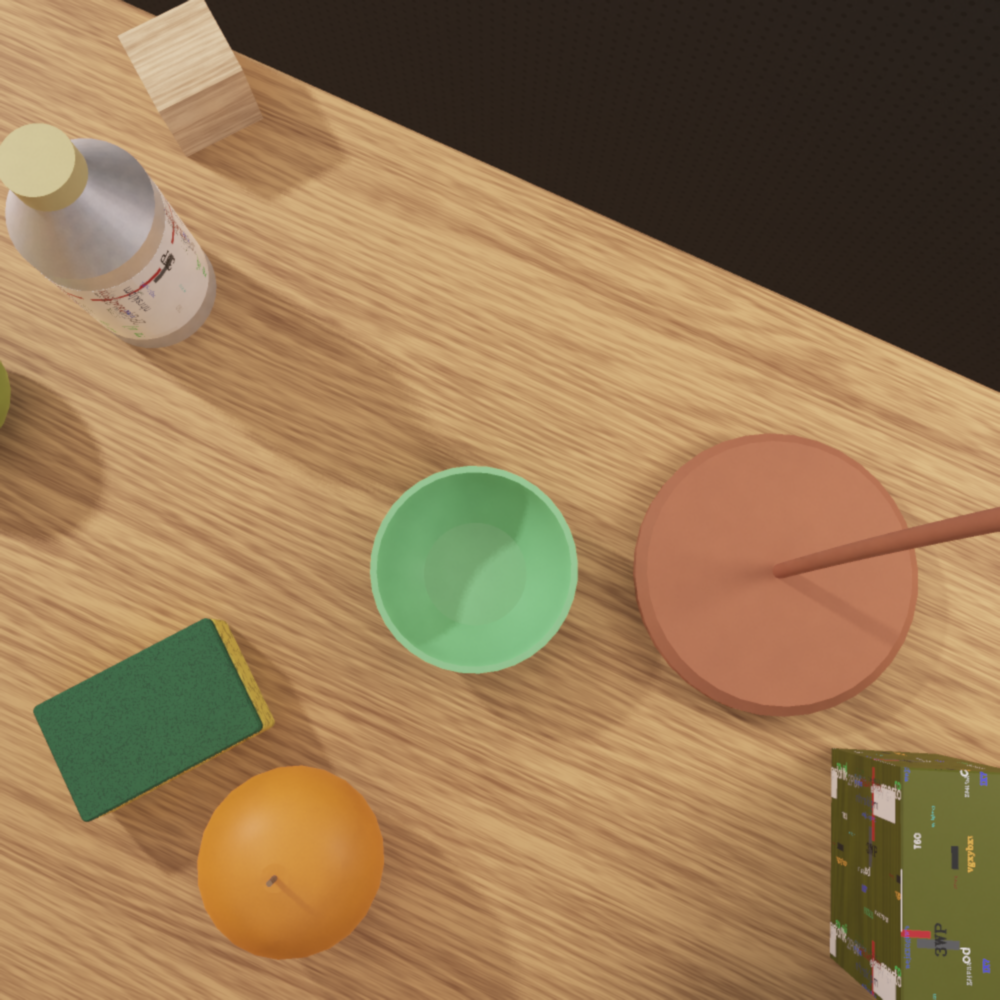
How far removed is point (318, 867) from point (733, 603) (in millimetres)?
224

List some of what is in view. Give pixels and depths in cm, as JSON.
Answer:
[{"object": "bowl", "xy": [473, 569], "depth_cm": 50.7}, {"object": "sponge", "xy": [152, 717], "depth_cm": 46.8}]

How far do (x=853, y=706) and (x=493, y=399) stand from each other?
0.769 feet

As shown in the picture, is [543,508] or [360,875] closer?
[360,875]

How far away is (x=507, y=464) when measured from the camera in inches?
20.43

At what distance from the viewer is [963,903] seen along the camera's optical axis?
40.6 cm

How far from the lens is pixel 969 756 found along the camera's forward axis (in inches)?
19.65

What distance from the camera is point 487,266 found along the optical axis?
0.534m

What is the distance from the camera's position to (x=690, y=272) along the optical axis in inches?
21.05

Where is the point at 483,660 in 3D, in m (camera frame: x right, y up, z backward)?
(-0.008, -0.075, -0.479)

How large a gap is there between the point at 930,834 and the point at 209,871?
294mm

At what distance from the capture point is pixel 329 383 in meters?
0.524

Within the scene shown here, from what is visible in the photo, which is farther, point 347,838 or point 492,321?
point 492,321

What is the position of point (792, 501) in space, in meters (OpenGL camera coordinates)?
(0.142, -0.001, -0.499)

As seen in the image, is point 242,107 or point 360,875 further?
point 242,107

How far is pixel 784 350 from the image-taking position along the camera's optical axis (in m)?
0.529

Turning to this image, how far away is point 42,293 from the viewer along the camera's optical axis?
0.530 meters

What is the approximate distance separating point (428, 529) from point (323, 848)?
157 millimetres
